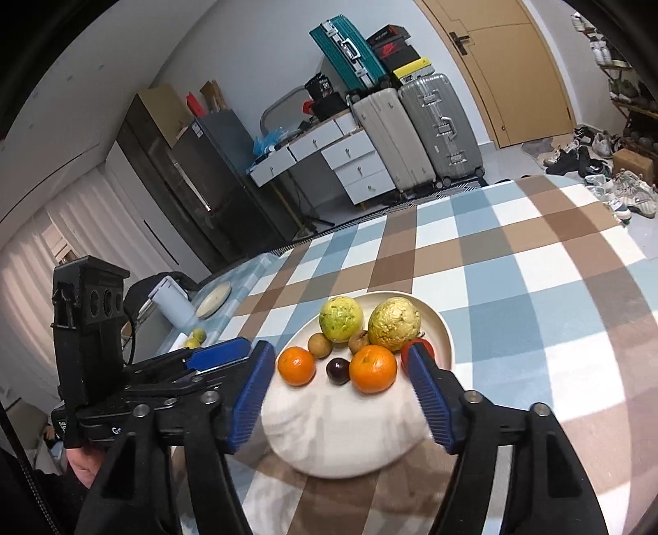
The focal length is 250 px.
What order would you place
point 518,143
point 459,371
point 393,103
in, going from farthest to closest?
point 518,143, point 393,103, point 459,371

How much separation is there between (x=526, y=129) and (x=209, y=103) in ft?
11.464

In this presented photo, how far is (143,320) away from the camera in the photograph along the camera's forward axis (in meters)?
1.057

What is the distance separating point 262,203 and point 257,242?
0.468 meters

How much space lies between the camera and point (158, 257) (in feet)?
9.745

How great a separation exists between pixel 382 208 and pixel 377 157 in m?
0.434

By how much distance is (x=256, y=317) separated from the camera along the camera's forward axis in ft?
1.538

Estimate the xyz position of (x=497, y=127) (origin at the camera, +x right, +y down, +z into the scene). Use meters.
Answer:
(1.628, -1.623, 1.846)

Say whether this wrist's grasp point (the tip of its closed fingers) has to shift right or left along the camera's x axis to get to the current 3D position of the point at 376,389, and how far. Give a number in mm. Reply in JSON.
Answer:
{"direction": "right", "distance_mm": 31}

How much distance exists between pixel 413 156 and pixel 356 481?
1863mm

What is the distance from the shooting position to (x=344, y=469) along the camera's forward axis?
15.7cm

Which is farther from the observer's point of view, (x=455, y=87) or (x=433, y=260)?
(x=455, y=87)

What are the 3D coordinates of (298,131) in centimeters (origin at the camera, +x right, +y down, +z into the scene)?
(-37.7, -138.2, 196.5)

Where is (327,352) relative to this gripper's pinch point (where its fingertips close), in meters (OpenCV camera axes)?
(-0.015, 0.040, 0.151)

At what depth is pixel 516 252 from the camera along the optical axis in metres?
0.244

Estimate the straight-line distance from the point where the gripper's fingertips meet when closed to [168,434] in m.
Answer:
0.093

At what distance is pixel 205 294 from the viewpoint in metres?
1.216

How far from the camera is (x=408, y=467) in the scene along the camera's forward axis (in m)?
0.149

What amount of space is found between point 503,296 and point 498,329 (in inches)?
1.67

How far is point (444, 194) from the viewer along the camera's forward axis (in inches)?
60.29

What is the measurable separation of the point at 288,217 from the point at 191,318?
5.744 ft

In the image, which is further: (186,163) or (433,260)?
(186,163)

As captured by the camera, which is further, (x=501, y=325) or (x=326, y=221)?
(x=326, y=221)

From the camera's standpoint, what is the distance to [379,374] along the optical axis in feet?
0.666

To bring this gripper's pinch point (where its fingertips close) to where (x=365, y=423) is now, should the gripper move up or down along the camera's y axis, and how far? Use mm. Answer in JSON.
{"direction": "down", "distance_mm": 85}

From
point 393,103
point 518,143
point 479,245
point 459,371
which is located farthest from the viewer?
point 518,143

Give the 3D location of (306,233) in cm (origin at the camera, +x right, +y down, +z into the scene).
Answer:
(-35.1, -53.1, 260.8)
